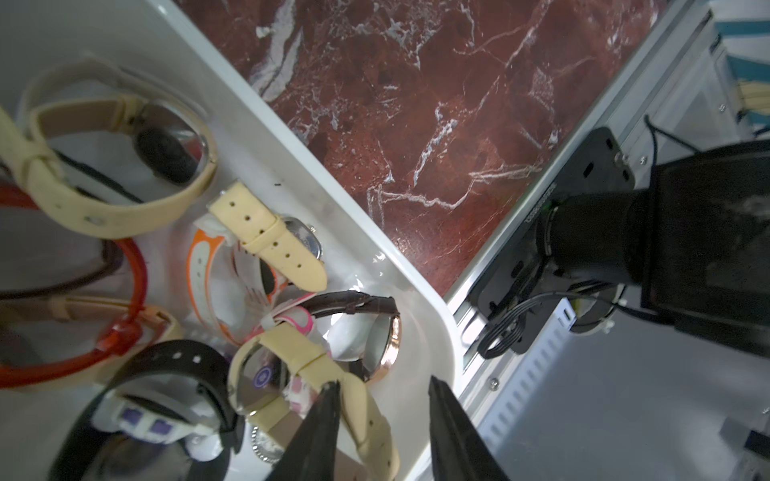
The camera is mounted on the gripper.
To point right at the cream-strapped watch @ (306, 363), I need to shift 3.1 centimetres left and 0.0 centimetres up.
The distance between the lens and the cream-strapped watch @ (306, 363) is 10.5 centimetres.
